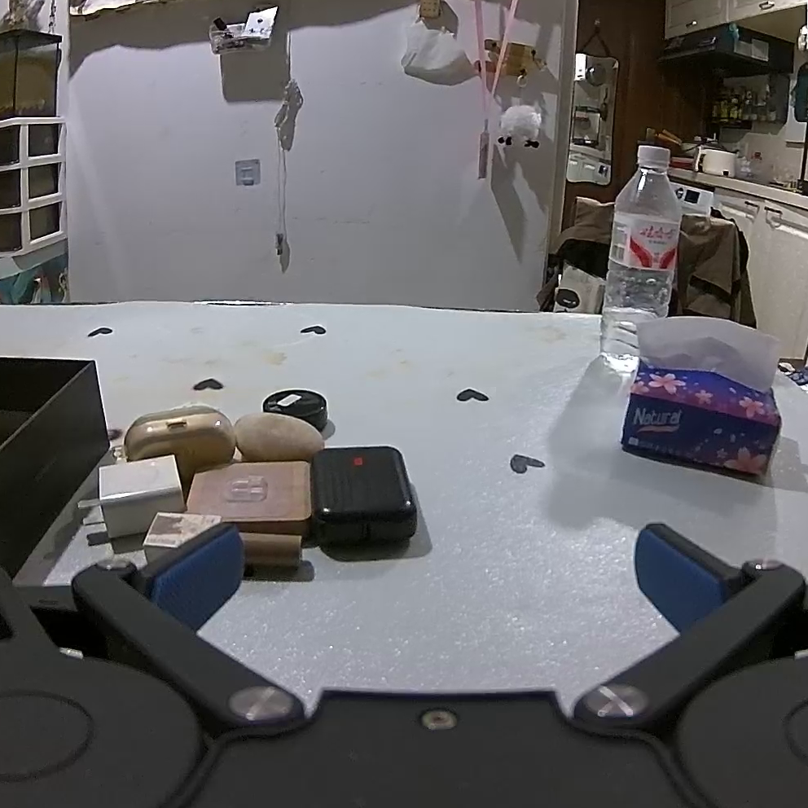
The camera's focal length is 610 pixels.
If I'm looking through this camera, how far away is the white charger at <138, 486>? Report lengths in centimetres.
It's 31.0 cm away.
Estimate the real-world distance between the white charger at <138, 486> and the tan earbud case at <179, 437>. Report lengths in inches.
Approximately 1.9 in.
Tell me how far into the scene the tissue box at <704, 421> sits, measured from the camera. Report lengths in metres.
0.404 m or so.
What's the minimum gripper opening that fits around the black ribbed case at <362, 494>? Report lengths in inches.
I'd put it at 2.3 in.
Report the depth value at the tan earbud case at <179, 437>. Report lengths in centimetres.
That's 35.1 cm.
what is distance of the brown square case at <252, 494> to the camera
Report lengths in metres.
0.333 m from the camera.
